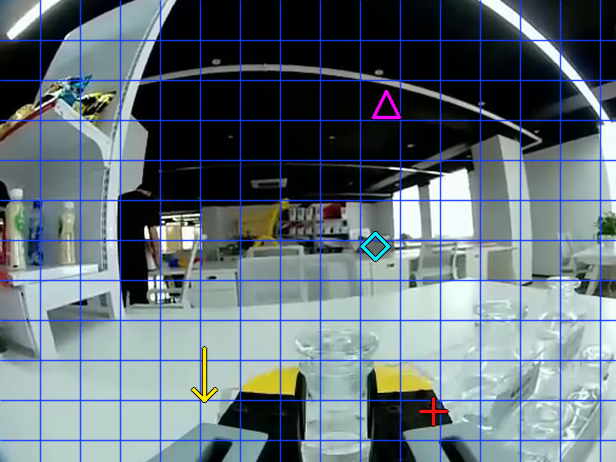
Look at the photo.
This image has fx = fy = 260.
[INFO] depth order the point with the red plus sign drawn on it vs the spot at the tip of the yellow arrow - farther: spot at the tip of the yellow arrow
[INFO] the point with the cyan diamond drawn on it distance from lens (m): 4.3
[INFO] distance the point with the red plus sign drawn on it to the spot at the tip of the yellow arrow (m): 0.3
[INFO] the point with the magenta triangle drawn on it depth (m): 3.0
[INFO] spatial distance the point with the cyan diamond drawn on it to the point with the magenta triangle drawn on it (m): 2.3
